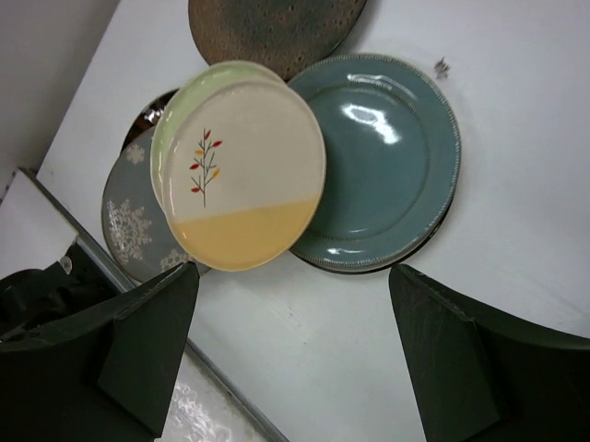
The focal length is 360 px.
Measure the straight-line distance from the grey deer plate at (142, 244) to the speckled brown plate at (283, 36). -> 316 mm
